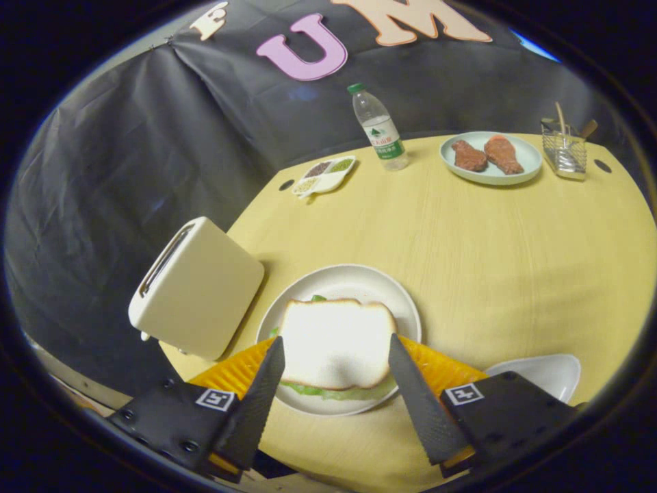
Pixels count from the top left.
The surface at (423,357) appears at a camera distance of four inches.
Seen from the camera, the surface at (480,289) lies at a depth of eight inches.
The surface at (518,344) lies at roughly six inches from the camera.
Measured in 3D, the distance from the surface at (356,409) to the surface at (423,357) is five inches.
